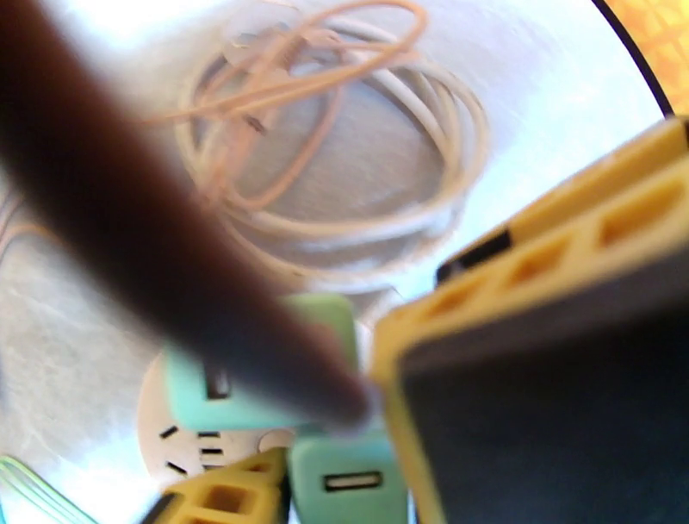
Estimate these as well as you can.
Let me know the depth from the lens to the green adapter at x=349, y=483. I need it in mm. 70
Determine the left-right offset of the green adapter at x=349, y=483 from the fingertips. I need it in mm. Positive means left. +2
